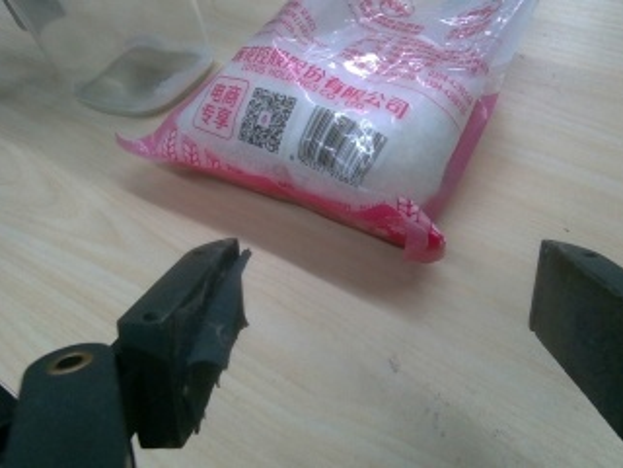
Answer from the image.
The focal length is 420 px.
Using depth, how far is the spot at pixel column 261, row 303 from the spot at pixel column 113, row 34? 0.154 m
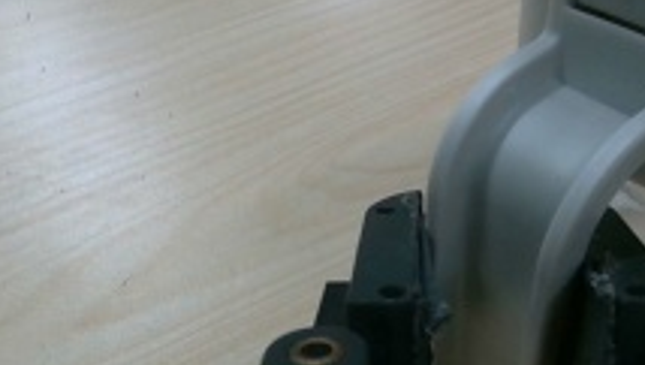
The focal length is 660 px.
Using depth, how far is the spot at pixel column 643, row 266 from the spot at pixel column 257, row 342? 0.114 m
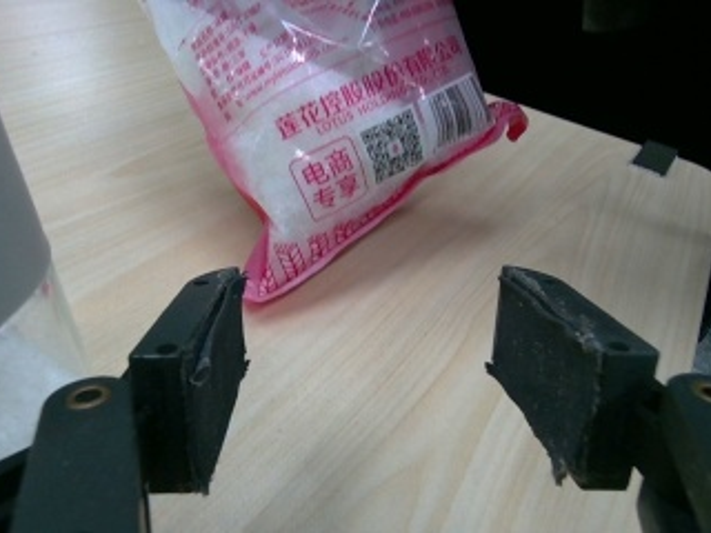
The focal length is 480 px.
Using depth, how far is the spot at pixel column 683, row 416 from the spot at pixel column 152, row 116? 0.291 m
